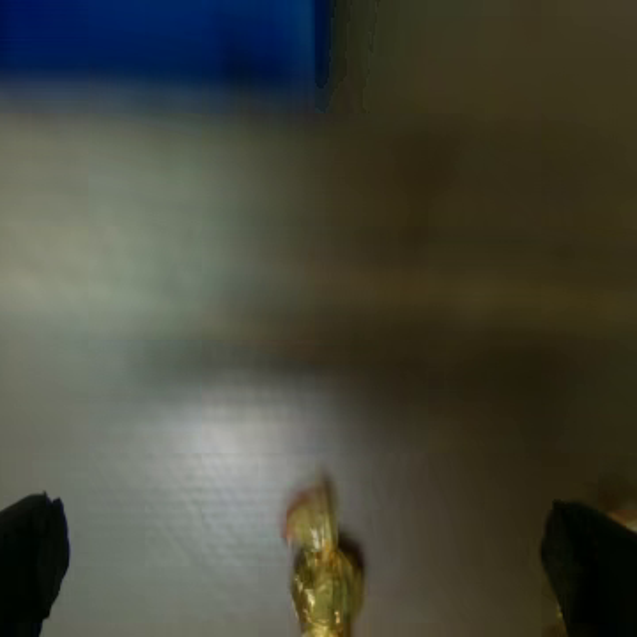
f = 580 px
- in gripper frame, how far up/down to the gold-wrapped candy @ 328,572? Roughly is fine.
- Down 9 cm
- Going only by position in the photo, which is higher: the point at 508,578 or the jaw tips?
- The jaw tips
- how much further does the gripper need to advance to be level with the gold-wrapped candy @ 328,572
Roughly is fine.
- Roughly 6 cm
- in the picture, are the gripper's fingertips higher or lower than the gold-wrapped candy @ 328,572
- Higher
